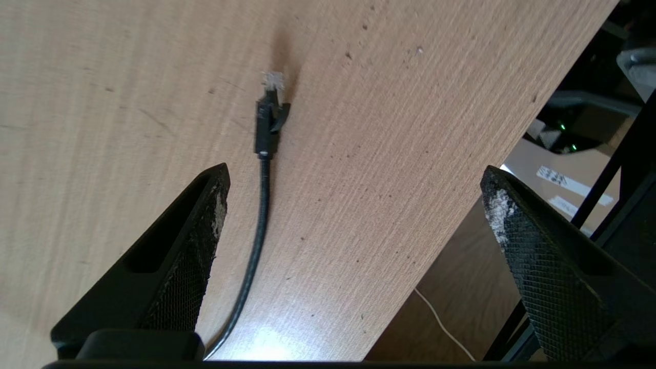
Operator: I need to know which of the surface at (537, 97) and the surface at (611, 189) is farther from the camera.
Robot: surface at (611, 189)
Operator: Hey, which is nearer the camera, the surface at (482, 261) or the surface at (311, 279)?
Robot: surface at (311, 279)
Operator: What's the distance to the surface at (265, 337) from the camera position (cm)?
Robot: 22.3
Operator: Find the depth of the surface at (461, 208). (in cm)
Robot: 17.9
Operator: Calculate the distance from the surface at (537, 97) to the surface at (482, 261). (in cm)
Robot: 100.3
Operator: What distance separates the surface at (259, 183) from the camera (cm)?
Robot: 18.6
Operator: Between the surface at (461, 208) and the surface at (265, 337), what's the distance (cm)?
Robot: 15.0
